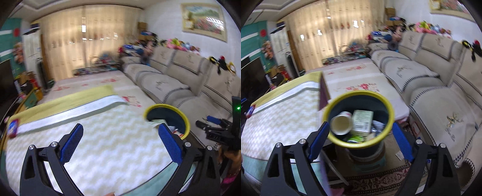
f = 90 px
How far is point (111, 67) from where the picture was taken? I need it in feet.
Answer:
8.1
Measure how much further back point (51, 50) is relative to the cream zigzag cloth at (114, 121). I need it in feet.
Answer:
5.0
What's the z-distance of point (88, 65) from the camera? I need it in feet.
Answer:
8.5
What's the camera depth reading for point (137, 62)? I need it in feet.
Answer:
6.6
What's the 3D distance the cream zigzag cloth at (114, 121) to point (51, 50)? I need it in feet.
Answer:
9.3
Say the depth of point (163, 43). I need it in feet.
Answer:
5.5
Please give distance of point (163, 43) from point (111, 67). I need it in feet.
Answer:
5.0
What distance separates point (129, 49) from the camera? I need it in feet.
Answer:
6.7
